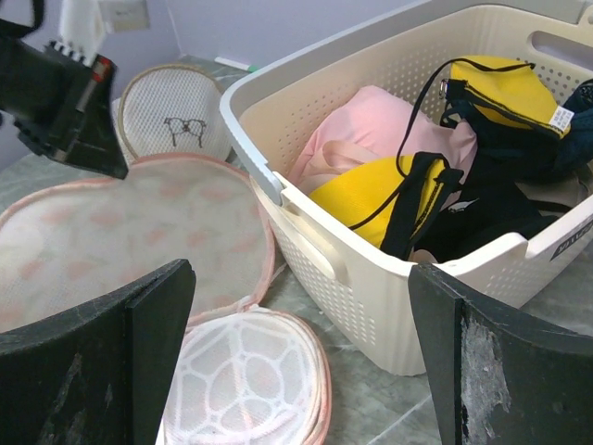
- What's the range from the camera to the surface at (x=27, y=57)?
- 12 inches
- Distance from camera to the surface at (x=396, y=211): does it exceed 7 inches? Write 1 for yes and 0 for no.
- 1
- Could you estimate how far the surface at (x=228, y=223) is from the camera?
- 19 inches
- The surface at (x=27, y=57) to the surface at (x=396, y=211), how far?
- 12 inches
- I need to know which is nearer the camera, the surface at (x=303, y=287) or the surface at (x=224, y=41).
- the surface at (x=303, y=287)
